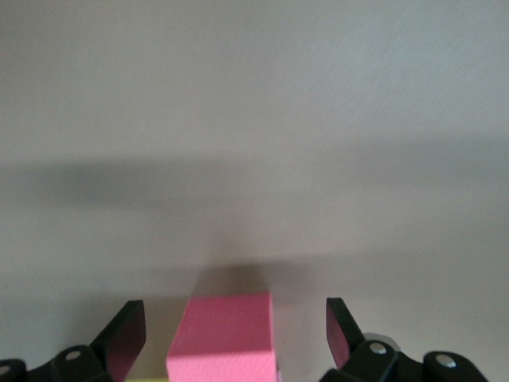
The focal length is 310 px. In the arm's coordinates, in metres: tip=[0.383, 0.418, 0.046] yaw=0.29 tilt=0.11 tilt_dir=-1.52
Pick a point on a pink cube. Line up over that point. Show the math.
Pink cube: pixel (224, 337)
Spot straight below the gripper: (241, 262)
Gap right in the image ≈ -0.006 m
Gap up in the image ≈ -0.019 m
Image right, in the arm's axes = (cos(yaw), sin(yaw)) = (cos(0.29), sin(0.29)) = (0.958, 0.286)
Image up, in the arm's axes = (-sin(yaw), cos(yaw)) = (-0.286, 0.958)
Move = gap right · image right + gap up · image up = -0.006 · (0.958, 0.286) + (-0.019) · (-0.286, 0.958) = (0.000, -0.020) m
Target = tip + move = (0.383, 0.418) + (0.000, -0.020) = (0.383, 0.398) m
Length of the move = √(0.000² + (-0.020)²) = 0.02000 m
Lined up already (within 0.02 m)? 0.02000 ≥ 0.02, so no
